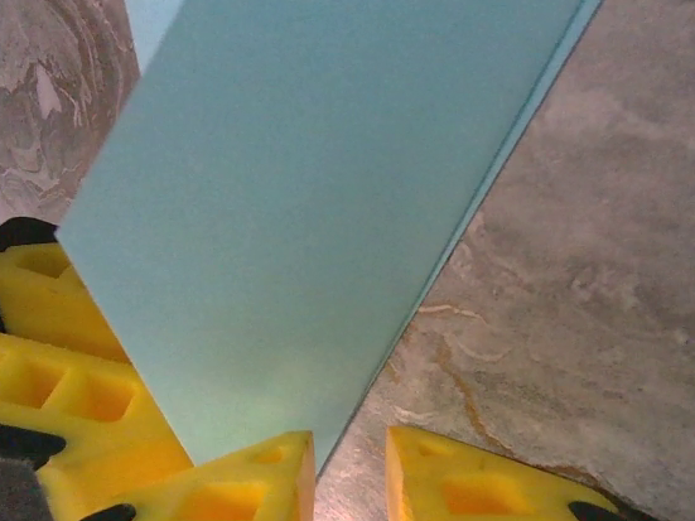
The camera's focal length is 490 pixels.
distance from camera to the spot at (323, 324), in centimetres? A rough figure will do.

Roughly 9 cm

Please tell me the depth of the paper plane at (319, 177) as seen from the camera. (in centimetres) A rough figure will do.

Roughly 8 cm

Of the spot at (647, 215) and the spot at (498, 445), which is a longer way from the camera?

The spot at (498, 445)

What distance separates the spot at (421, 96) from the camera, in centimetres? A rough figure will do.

Roughly 7 cm

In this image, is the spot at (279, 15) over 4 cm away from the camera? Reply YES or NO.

YES

